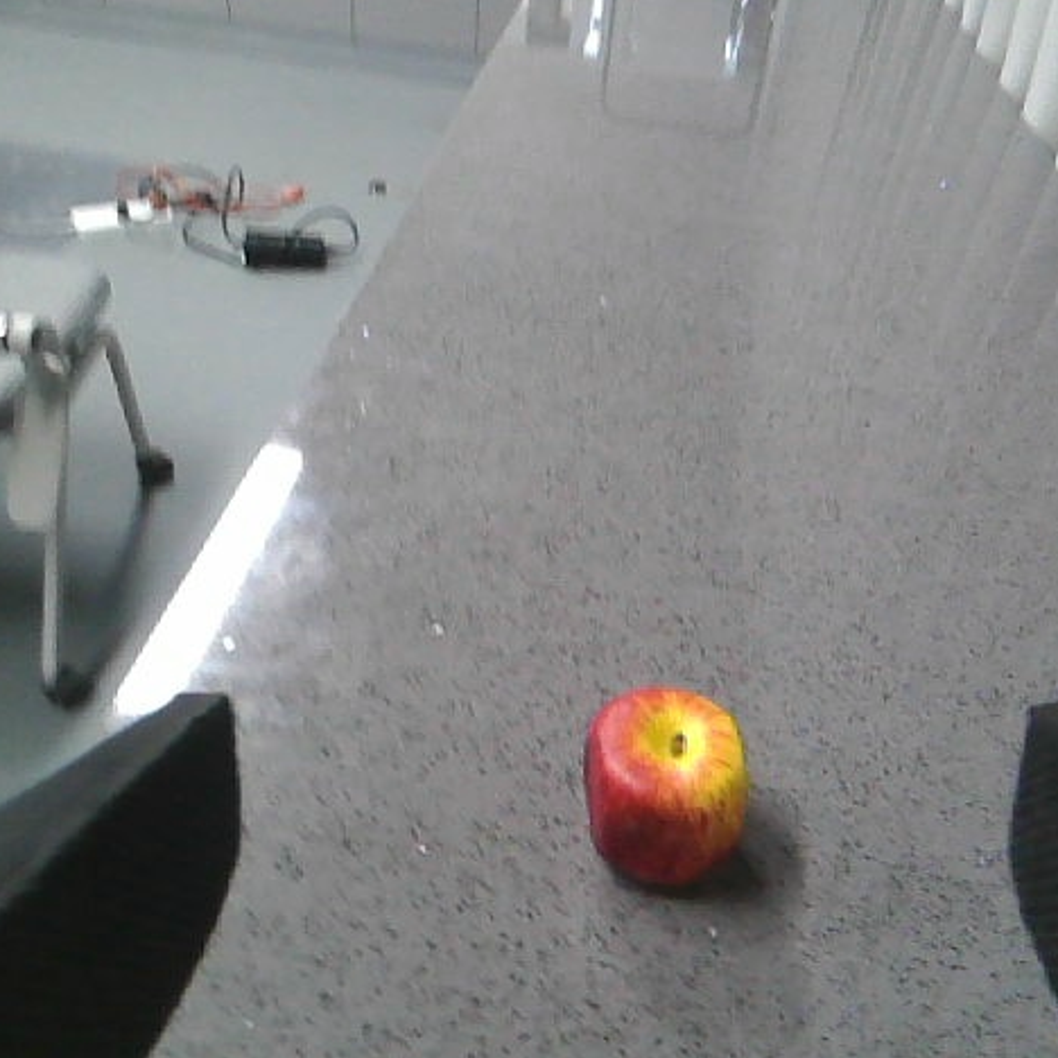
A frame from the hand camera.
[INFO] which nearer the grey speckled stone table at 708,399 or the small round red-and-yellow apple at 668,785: The small round red-and-yellow apple
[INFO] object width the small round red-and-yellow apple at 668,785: 64 millimeters
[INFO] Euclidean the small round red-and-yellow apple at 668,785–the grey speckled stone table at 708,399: 400 millimeters
